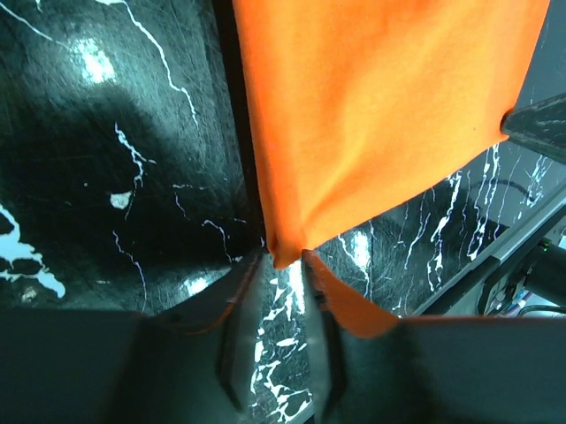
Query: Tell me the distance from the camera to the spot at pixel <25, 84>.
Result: 0.083m.
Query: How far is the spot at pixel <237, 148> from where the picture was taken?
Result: 0.126m.
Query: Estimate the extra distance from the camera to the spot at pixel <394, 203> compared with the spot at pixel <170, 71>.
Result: 0.079m.
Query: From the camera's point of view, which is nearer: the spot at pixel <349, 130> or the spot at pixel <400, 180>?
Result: The spot at pixel <349, 130>.
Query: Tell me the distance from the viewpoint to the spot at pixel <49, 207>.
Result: 0.097m.
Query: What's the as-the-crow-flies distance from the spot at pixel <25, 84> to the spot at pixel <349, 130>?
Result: 0.105m.
